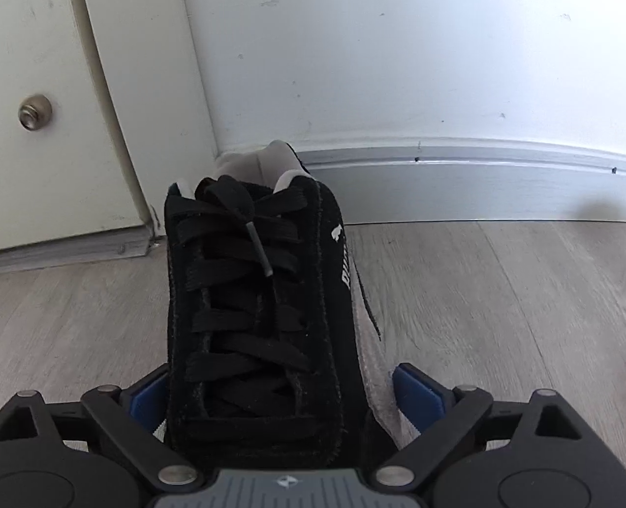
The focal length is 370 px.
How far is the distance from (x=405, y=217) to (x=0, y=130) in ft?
0.991

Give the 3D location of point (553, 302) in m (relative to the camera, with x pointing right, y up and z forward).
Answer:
(0.150, -0.028, 0.192)

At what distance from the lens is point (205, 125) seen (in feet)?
0.643

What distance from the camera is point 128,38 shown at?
0.158m

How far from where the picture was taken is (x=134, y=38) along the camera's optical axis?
6.25 inches

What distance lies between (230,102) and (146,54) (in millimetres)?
56

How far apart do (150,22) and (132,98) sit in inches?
1.90

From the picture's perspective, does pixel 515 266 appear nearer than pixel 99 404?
No

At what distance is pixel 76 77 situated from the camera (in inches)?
6.68

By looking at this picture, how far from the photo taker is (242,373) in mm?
97

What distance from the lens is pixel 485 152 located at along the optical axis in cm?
20.7

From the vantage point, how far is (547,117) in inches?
7.54

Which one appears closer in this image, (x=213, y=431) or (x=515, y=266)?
(x=213, y=431)

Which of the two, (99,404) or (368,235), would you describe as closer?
(99,404)

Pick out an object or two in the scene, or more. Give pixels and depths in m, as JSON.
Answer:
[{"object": "baseboard", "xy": [484, 185], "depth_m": 0.223}]

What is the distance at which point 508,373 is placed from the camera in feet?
0.535

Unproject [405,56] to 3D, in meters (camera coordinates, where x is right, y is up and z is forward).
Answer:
(0.051, 0.108, 0.175)

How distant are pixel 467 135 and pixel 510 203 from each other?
63 mm
